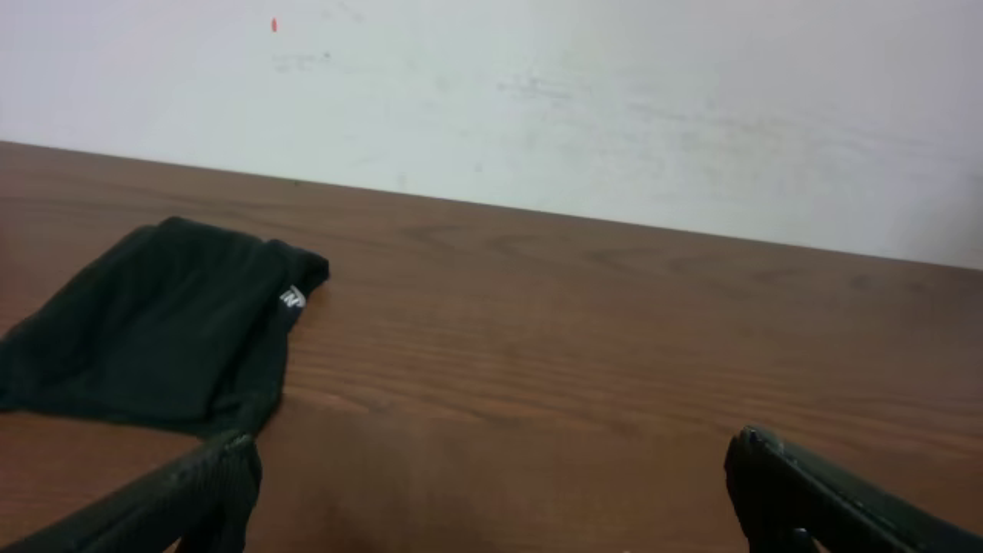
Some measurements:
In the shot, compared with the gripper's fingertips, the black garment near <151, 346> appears higher.
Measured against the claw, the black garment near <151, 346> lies left.
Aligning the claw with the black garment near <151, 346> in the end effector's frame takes 8.2 inches to the left and 3.8 inches down.
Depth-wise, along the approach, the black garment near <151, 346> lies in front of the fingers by 7.1 inches.
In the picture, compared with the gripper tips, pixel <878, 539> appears lower.
